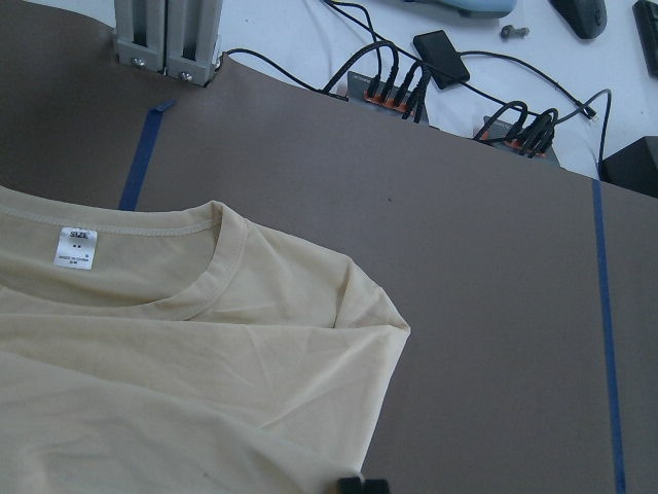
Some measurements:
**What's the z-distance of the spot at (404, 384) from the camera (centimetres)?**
33.8

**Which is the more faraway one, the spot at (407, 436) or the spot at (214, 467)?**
spot at (407, 436)

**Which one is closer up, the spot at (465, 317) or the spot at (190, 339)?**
spot at (190, 339)

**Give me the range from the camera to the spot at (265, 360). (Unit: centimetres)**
31.1

